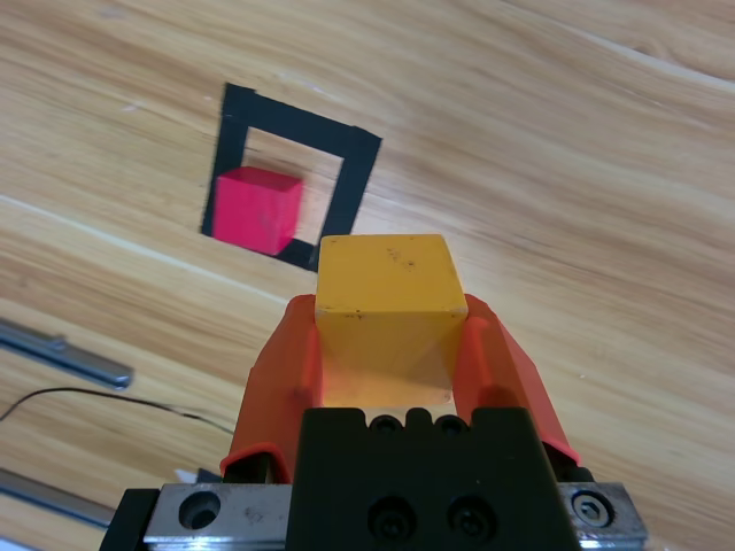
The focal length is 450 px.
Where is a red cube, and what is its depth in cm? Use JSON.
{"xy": [256, 203], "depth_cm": 25.8}
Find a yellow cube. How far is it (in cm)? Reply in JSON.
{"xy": [392, 307], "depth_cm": 12.0}
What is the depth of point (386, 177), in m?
0.284
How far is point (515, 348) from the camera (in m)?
0.111
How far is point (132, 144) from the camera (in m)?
0.299
